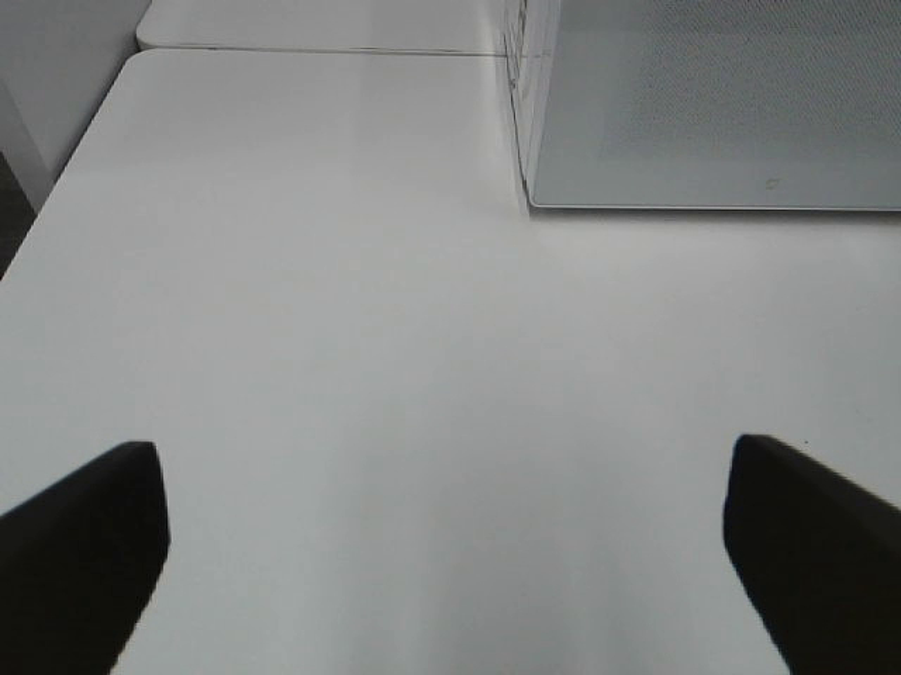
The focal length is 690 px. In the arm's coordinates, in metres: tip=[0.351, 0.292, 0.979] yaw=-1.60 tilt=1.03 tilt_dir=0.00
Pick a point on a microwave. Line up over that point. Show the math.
Microwave: at (718, 99)
Where the gripper would land: below the image
Error right in the image: about 0.175 m
Error up in the image: about 0.343 m
Image right, in the arm's axes = (cos(yaw), sin(yaw)) = (cos(-1.60), sin(-1.60)) = (-0.029, -1.000)
Image up, in the arm's axes = (-sin(yaw), cos(yaw)) = (1.000, -0.029)
Move = error right * image right + error up * image up = 0.175 * (-0.029, -1.000) + 0.343 * (1.000, -0.029) = (0.338, -0.185) m
New position = tip + move = (0.351, 0.292) + (0.338, -0.185) = (0.689, 0.107) m
Length of the move = sqrt(0.338^2 + (-0.185)^2) = 0.385 m
Lined up before the move (within 0.02 m)? 0.385 >= 0.02, so no
